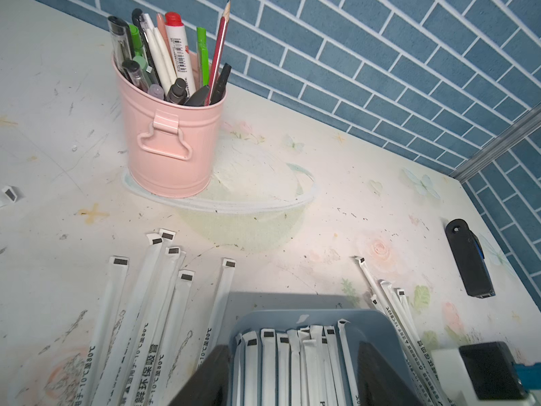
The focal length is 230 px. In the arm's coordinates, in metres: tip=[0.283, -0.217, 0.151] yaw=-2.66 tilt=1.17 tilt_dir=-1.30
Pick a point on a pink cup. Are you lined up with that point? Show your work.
Pink cup: pixel (172, 133)
Where the gripper would land if lowered straight down: (218, 376)
Error right in the picture ≈ -0.091 m
Error up in the picture ≈ 0.160 m
Picture right, in the arm's axes = (cos(yaw), sin(yaw)) = (cos(-2.66), sin(-2.66)) = (-0.886, -0.463)
Picture up, in the arm's axes = (-sin(yaw), cos(yaw)) = (0.463, -0.886)
Move = error right × picture right + error up × picture up = -0.091 × (-0.886, -0.463) + 0.160 × (0.463, -0.886) = (0.155, -0.100) m
New position = tip + move = (0.283, -0.217) + (0.155, -0.100) = (0.438, -0.317) m
Distance to move = √(0.155² + (-0.100)²) = 0.184 m
Lined up (within 0.02 m)? 0.184 ≥ 0.02, so no
